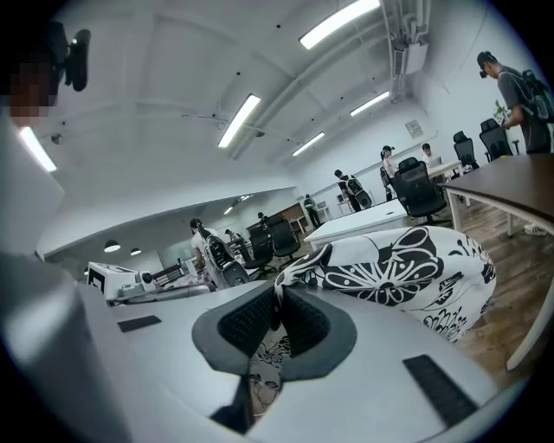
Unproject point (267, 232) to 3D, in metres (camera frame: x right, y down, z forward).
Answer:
(-0.239, 0.334, 2.965)

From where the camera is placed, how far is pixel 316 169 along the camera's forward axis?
5.299 metres

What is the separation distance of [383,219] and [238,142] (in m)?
4.027

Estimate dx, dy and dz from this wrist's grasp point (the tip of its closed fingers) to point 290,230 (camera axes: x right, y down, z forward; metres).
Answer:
(0.288, 0.229, 2.728)

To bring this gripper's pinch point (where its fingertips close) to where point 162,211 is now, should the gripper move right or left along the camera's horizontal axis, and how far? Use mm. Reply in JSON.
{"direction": "left", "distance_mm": 2533}

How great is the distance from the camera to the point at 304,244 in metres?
3.974

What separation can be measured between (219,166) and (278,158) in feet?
7.614

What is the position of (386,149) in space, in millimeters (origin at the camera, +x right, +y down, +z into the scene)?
(2336, -1470, 2141)

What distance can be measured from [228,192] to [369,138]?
5029mm

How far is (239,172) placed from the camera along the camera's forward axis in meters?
4.031

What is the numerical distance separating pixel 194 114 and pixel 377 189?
5837mm

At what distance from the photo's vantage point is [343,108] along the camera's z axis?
2891 mm

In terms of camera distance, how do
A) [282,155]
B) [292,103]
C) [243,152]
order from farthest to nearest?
[282,155] → [243,152] → [292,103]

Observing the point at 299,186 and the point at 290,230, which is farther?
the point at 299,186

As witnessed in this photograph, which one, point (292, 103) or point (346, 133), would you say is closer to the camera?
point (292, 103)

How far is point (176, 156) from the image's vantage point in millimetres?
2739

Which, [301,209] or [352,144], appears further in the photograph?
[301,209]

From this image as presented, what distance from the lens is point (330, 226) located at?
4.544 ft

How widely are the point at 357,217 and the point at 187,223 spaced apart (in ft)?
22.274

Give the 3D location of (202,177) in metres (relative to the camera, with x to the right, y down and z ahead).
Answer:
(-2.027, -1.074, 3.166)

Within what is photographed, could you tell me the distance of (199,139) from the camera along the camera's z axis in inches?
111.57

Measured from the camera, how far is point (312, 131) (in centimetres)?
380.3

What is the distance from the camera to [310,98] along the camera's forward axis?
2.606 metres

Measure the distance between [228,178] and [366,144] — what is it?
480.7 centimetres

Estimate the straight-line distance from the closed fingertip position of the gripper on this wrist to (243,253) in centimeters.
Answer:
368.6

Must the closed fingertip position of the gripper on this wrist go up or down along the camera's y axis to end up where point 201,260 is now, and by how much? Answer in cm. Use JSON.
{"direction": "down", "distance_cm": 57.8}

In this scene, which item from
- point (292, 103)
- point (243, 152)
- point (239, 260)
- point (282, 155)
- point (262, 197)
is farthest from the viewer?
point (262, 197)
